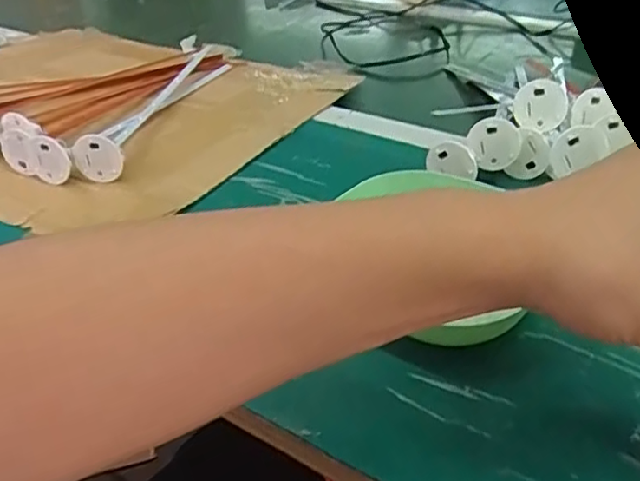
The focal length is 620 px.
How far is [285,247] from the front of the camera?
0.193 m

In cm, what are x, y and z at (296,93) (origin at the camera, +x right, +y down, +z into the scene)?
(-2.5, -15.5, 65.4)

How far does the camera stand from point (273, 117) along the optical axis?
0.602m

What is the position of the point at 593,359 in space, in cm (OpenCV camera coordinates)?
(14.2, 6.2, 32.3)

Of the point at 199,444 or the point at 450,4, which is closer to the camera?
the point at 199,444

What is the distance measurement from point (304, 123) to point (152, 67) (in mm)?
222

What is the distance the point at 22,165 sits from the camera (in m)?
0.508

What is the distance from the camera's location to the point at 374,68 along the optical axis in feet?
2.460

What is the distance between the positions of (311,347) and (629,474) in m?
0.159

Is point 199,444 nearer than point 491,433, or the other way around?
point 491,433

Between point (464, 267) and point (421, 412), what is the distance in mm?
115

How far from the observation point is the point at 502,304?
0.731 ft

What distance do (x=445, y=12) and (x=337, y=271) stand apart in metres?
0.917

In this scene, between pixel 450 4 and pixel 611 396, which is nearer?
pixel 611 396

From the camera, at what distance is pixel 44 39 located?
0.837m

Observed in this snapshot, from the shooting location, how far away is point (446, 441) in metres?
0.283

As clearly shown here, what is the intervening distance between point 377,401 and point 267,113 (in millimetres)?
375

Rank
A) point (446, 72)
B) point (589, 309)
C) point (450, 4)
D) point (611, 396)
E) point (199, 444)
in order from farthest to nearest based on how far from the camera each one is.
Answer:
point (450, 4)
point (446, 72)
point (199, 444)
point (611, 396)
point (589, 309)

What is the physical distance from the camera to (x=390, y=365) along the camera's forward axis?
12.53 inches

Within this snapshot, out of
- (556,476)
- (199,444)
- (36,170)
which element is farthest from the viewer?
(199,444)

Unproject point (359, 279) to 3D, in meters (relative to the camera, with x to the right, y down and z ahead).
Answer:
(0.013, 0.012, 0.199)

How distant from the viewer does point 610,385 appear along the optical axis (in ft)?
1.014
